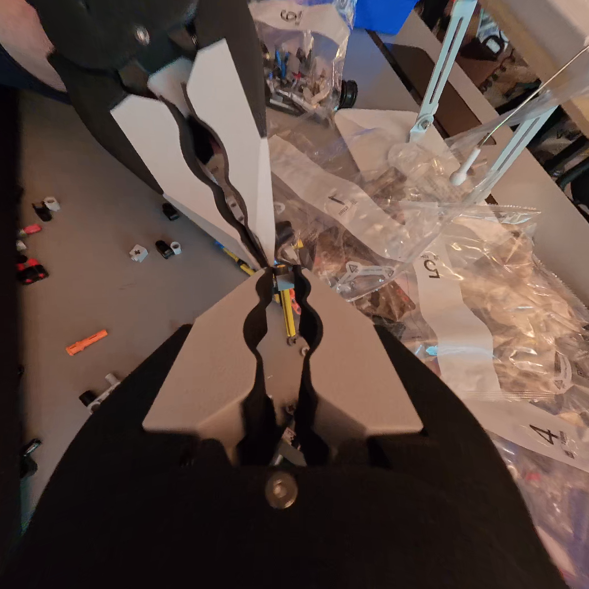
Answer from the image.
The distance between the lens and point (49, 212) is 21 centimetres.
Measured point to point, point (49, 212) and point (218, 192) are 17 centimetres apart.
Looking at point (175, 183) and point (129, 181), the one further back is point (129, 181).
